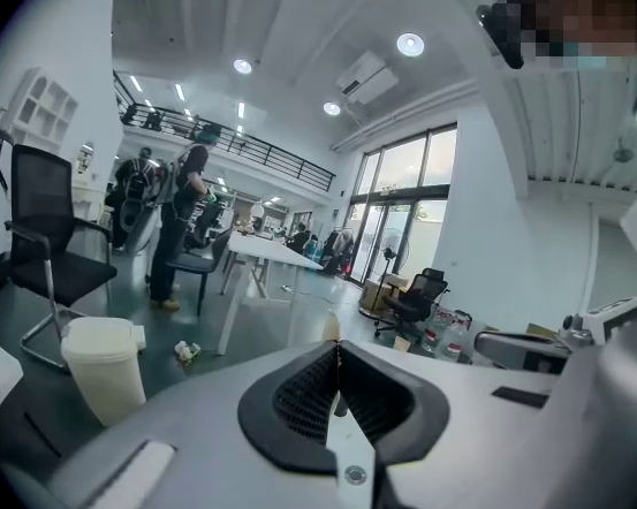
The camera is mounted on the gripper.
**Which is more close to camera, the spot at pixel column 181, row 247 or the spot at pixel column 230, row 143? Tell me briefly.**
The spot at pixel column 181, row 247 is closer.

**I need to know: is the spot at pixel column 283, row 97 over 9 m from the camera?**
no

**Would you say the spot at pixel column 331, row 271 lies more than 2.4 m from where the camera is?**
yes

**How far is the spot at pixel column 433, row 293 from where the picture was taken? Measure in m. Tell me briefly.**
It's 1.97 m away.

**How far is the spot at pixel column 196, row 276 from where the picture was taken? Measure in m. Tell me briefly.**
Approximately 2.02 m.

